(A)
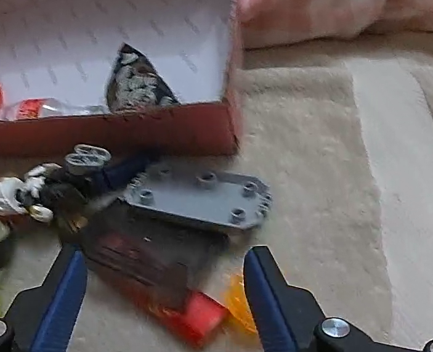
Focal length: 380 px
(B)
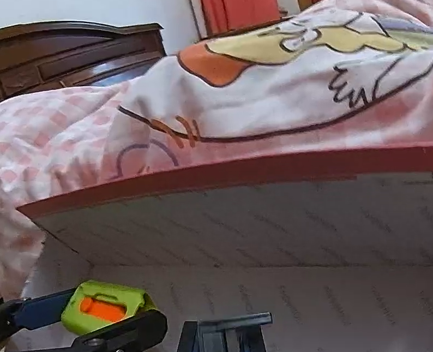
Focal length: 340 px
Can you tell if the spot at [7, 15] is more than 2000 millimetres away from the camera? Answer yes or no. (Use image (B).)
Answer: No.
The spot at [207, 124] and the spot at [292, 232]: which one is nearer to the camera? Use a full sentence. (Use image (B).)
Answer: Between the spot at [292, 232] and the spot at [207, 124], the nearer to the camera turns out to be the spot at [292, 232].
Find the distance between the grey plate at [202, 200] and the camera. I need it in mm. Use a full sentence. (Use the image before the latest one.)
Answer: The grey plate at [202, 200] sits 188 millimetres from the camera.
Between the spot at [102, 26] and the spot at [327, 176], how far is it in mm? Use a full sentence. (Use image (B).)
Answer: The estimated distance from the spot at [102, 26] to the spot at [327, 176] is 1703 millimetres.
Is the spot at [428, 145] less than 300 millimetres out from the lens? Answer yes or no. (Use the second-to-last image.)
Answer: Yes.
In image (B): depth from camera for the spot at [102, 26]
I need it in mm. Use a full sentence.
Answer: The spot at [102, 26] is at a depth of 1514 millimetres.
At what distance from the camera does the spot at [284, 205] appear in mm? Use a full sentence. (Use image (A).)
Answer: The estimated depth of the spot at [284, 205] from the camera is 188 millimetres.
